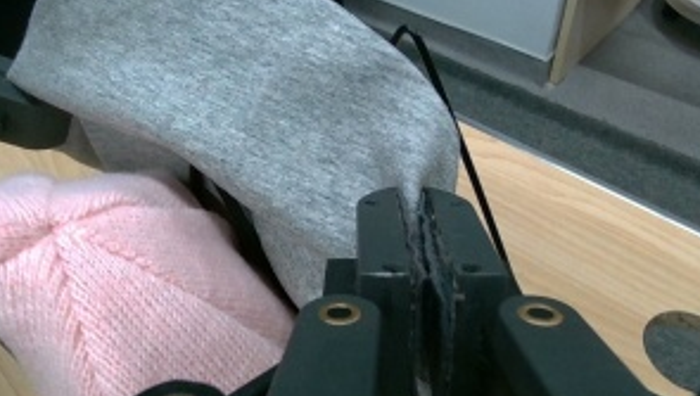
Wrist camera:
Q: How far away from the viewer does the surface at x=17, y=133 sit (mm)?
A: The camera is 183 mm from the surface at x=17, y=133.
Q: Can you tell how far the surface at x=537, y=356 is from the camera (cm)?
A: I'd say 6.0 cm.
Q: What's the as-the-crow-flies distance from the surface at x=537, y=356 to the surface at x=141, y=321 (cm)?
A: Estimated: 8.0 cm.
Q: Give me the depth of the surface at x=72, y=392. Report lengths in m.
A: 0.100 m.
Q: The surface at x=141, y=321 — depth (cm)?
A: 10.6 cm.
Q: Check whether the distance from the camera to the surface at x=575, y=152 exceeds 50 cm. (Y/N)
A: Y.
